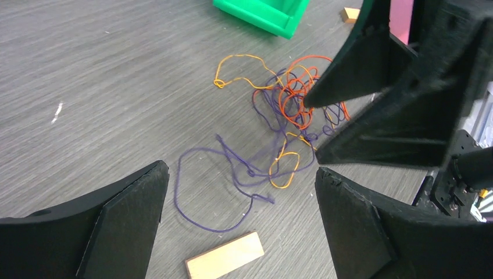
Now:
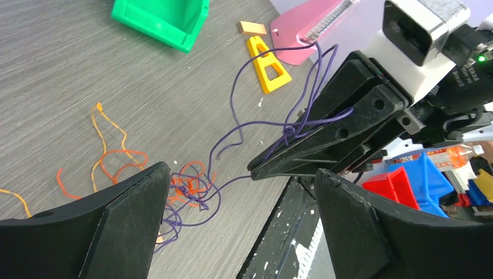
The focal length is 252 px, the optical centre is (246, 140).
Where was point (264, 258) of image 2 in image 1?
out of view
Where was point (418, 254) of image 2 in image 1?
on the gripper
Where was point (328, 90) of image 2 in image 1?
moved
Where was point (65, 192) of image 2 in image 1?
hidden
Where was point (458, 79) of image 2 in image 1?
out of view
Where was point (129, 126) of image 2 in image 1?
[227, 116]
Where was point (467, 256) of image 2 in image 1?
on the gripper
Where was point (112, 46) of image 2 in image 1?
[212, 35]
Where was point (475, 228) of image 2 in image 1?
on the gripper
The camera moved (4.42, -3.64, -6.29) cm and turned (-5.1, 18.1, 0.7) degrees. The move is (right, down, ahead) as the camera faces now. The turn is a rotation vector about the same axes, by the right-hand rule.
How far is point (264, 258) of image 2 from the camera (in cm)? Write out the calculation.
Match in image 1: out of view, so can't triangulate
Depth by eye ≈ 42.6 cm
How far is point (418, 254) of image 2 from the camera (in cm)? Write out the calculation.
Match in image 1: it moves with the camera, so can't triangulate
Depth by eye ≈ 6.0 cm
